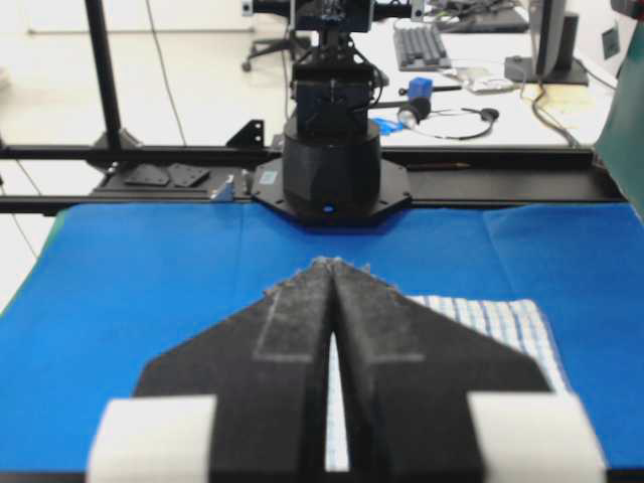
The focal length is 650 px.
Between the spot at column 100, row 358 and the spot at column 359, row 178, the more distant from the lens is the spot at column 359, row 178.
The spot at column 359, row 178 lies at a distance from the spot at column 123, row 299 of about 29.9 cm.
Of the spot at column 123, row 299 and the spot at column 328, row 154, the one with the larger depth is the spot at column 328, row 154.
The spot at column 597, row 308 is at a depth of 63.6 cm.
